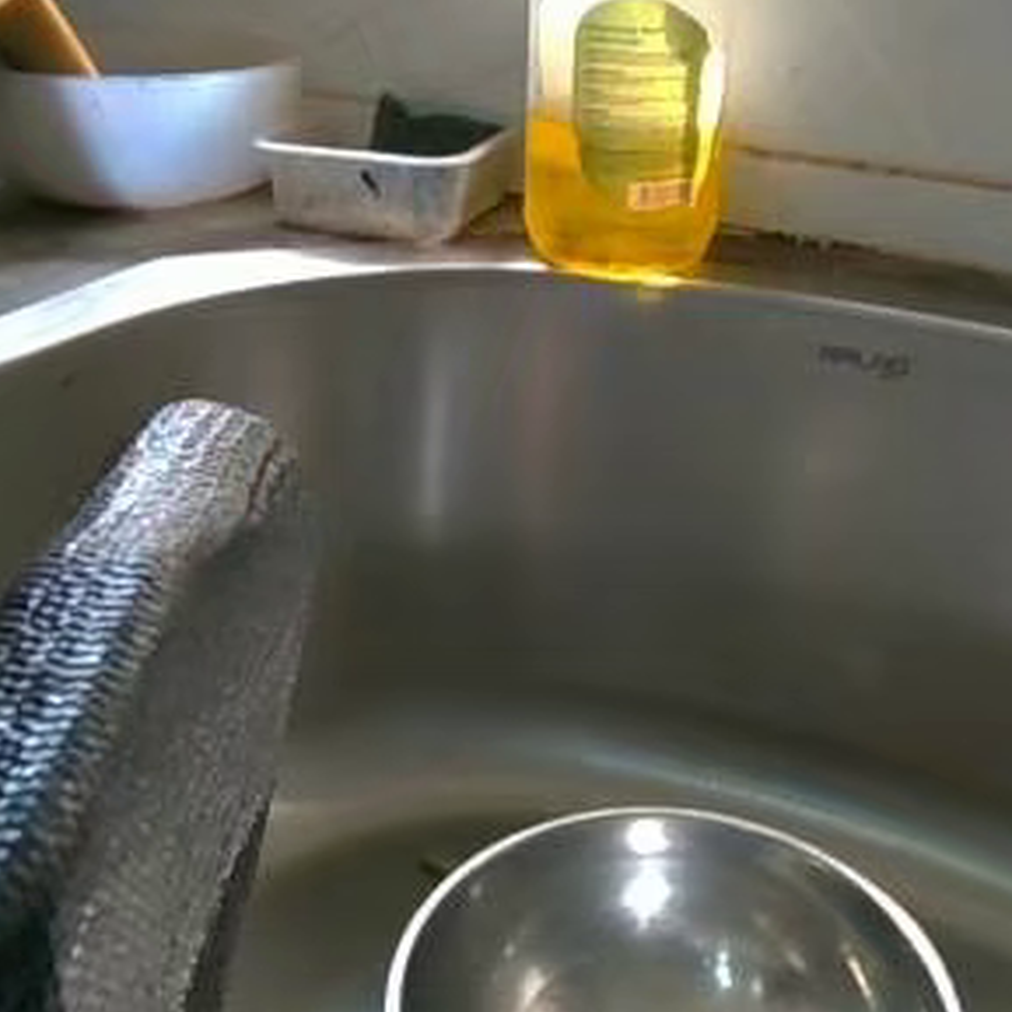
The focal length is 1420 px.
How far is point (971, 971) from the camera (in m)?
0.414
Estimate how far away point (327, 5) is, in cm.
58.7
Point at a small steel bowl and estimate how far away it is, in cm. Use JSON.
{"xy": [663, 996], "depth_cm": 38.6}
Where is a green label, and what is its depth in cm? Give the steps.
Pixel: (639, 50)
Edges: (576, 103), (698, 103)
Apparent size = 698 - 576 = 122 px
True size: about 4.0 cm
Depth = focal length * true size / apparent size = 1420 * 4.0 / 122 = 46.6 cm
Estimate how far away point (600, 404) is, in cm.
48.6
